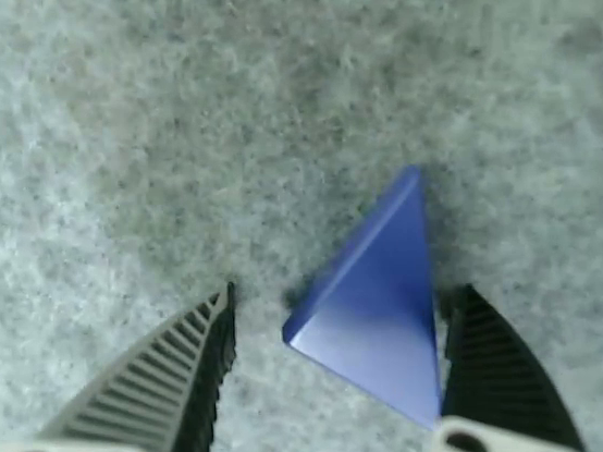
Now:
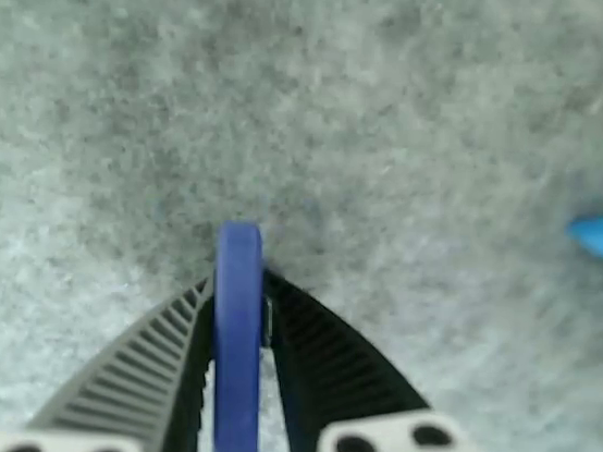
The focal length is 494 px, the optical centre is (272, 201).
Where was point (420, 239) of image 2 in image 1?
[593, 261]
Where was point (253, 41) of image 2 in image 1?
[427, 63]
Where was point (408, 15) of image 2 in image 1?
[587, 33]
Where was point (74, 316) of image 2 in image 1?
hidden
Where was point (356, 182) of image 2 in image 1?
[527, 201]
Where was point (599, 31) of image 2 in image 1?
out of view
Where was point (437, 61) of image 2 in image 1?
out of view
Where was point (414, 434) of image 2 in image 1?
on the gripper
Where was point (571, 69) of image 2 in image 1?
out of view
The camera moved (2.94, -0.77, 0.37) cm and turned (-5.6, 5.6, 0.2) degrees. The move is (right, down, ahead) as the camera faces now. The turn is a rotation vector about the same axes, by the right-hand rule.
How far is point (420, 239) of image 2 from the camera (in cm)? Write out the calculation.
Same point in image 1: (593, 261)
Lens distortion: small
Corrected for the turn = (593, 261) rotated by (5.6, -5.6, -0.2) degrees = (527, 209)
Parallax in x = 527 - 420 = 107 px
Pixels from centre = 527 - 272 = 255 px
Depth = (focal length * move right - pixels from centre * move ahead) / parallax = (494 * 2.94 - 255 * 0.37) / 107 = (1452.36 - 94.35) / 107 = 1358.01 / 107 = 12.7 cm
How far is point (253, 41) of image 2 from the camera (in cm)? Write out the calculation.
Same point in image 1: (427, 63)
Lens distortion: small
Corrected for the turn = (427, 63) rotated by (5.6, -5.6, -0.2) degrees = (379, 13)
Parallax in x = 379 - 253 = 126 px
Pixels from centre = 379 - 272 = 107 px
Depth = (focal length * move right - pixels from centre * move ahead) / parallax = (494 * 2.94 - 107 * 0.37) / 126 = (1452.36 - 39.59) / 126 = 1412.77 / 126 = 11.2 cm
